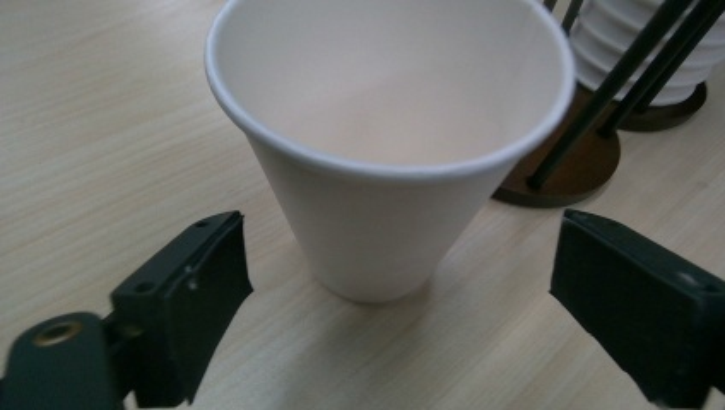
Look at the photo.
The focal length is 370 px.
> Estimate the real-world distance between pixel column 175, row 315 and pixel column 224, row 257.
0.8 inches.
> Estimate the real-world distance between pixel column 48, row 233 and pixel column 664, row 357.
9.2 inches.
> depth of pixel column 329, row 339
6.1 inches.
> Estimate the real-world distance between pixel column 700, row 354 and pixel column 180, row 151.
8.9 inches.
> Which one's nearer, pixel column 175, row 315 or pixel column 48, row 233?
Pixel column 175, row 315.
